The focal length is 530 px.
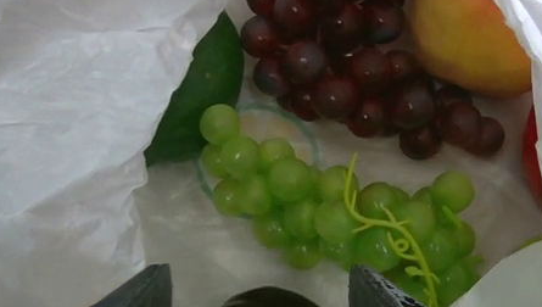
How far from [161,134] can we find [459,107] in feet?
0.46

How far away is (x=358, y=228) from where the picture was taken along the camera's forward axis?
21.8 centimetres

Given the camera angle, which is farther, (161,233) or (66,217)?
(161,233)

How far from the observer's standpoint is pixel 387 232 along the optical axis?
0.22 meters

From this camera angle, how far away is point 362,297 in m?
0.13

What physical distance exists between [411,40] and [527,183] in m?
0.09

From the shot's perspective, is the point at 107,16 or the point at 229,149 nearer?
the point at 107,16

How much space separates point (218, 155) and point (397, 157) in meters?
0.09

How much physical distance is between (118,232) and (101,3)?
0.07 metres

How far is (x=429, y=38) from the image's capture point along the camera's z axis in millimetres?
250

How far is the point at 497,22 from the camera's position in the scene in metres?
0.23

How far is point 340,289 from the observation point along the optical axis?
25.5 centimetres

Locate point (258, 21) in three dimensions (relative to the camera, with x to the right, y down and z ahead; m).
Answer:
(-0.006, -0.062, 0.255)

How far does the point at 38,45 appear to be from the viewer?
0.490 feet

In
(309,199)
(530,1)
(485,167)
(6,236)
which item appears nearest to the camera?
(530,1)

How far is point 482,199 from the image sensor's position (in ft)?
0.86

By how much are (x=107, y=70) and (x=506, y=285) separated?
15.4 centimetres

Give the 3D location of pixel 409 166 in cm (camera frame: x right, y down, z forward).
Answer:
(7.0, 0.7, 26.9)

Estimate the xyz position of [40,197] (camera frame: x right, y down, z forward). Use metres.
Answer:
(-0.067, 0.013, 0.152)

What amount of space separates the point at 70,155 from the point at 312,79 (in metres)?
0.12

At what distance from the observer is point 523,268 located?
0.19 meters

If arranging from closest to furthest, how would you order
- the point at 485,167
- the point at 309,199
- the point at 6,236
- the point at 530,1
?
the point at 530,1 → the point at 6,236 → the point at 309,199 → the point at 485,167

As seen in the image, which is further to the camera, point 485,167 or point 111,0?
point 485,167
